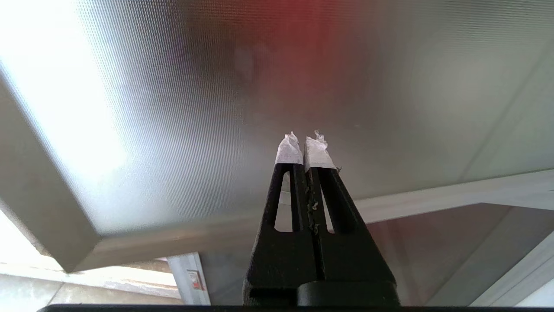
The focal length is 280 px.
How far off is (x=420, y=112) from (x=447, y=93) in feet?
0.094

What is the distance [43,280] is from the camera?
3.683 feet

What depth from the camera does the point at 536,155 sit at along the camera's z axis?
0.322 meters

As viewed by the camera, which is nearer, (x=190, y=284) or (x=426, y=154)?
(x=426, y=154)

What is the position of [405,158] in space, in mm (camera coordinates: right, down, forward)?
(142, 1, 310)

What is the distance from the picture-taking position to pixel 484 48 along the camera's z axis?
0.247 m

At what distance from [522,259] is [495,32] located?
418 mm

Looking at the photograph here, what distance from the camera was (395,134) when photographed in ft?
0.959

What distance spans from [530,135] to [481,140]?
0.174 feet

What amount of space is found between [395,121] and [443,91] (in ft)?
0.166

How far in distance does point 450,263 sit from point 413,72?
1.322ft

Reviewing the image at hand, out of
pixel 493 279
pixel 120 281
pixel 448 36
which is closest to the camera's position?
pixel 448 36

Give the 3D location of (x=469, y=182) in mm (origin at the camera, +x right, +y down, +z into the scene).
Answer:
(230, 30, 331)

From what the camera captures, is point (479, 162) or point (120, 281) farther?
point (120, 281)

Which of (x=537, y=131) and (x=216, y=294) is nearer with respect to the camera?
(x=537, y=131)

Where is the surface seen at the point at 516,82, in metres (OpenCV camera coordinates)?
(0.231, -0.072, 0.266)

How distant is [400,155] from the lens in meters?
0.309

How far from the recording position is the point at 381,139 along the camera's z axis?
299 mm

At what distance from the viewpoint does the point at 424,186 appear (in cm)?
33.8

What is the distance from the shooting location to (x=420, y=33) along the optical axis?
0.777 ft

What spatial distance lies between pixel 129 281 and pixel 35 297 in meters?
0.379

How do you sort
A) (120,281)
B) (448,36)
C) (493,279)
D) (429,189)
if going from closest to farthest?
(448,36) < (429,189) < (493,279) < (120,281)

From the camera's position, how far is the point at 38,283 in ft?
3.651
